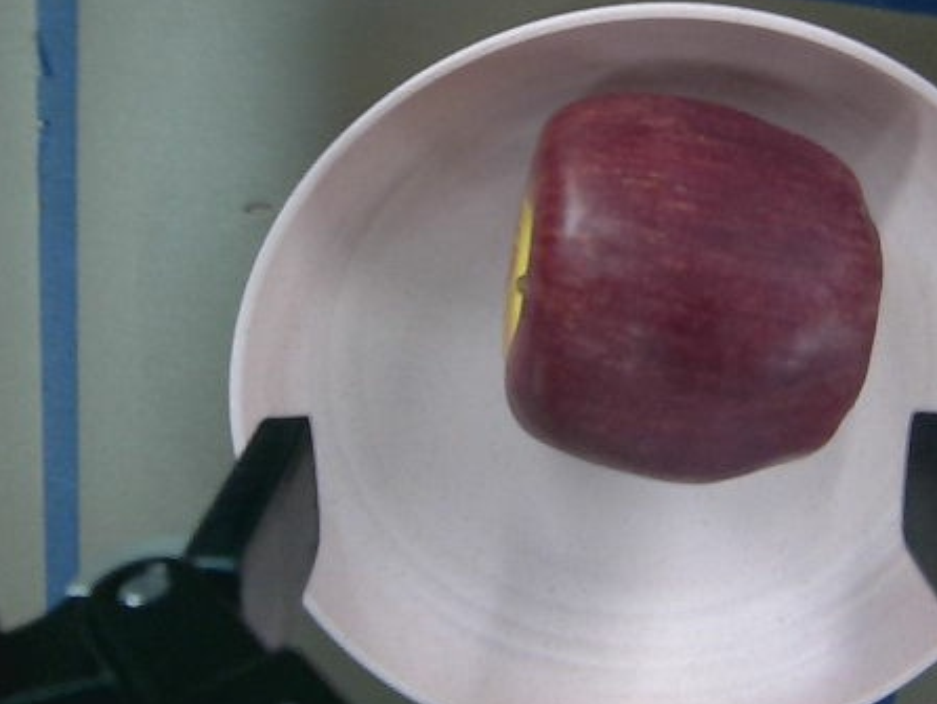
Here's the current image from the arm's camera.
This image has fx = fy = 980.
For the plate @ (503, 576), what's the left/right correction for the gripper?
2.2 centimeters to the left

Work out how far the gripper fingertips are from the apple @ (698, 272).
3.2 centimeters

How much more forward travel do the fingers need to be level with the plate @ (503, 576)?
9.0 centimeters

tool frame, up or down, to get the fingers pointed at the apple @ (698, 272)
up

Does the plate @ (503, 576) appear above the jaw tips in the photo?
no

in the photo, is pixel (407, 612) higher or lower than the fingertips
lower

